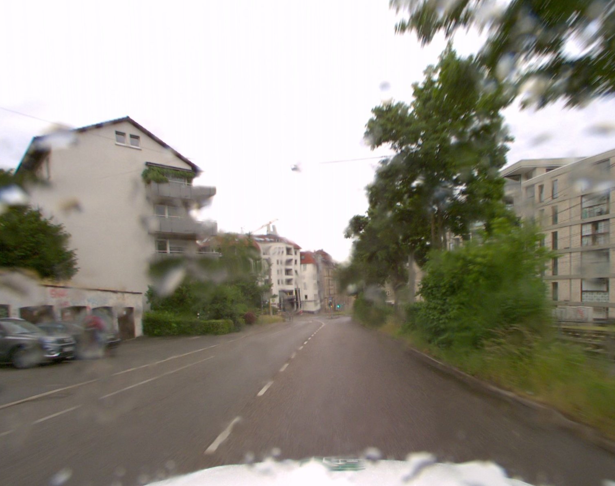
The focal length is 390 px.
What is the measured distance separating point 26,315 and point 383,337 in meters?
16.9

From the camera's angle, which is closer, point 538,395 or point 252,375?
point 538,395

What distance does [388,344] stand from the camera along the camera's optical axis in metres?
16.1

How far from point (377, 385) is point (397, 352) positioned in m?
5.93

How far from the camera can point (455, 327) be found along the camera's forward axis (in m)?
10.5

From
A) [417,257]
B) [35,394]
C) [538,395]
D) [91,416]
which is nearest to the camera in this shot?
[538,395]

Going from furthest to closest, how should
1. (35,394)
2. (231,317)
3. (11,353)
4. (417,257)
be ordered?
(231,317) → (417,257) → (11,353) → (35,394)

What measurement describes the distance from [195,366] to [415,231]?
10674mm

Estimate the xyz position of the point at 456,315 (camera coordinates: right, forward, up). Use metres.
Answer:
(3.75, 9.53, -1.80)

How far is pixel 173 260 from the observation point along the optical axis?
108 ft

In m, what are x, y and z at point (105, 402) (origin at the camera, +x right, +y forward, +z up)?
(-3.88, 7.40, -3.02)

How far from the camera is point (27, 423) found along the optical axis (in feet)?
19.5

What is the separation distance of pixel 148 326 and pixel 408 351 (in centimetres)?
2089

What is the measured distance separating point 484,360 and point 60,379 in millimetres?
10397

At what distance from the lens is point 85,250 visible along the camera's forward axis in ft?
99.4

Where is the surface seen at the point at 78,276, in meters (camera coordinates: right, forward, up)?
(-16.64, 29.68, -2.55)

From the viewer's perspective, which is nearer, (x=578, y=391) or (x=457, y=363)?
(x=578, y=391)

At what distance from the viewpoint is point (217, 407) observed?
6.19m

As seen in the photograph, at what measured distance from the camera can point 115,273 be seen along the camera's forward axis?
3138 cm

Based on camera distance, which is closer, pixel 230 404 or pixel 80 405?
pixel 230 404

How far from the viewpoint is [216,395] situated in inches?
283

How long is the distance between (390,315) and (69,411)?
23054mm

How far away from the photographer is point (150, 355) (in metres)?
15.8
